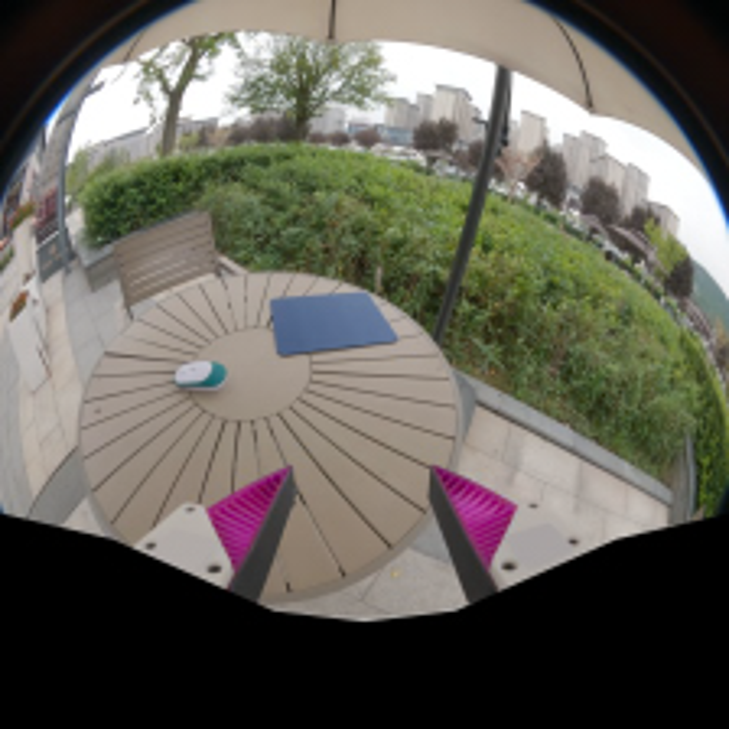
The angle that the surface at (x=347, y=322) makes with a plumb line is 89 degrees.
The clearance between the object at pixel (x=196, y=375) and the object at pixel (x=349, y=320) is 11 centimetres.
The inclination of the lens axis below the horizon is 43 degrees.
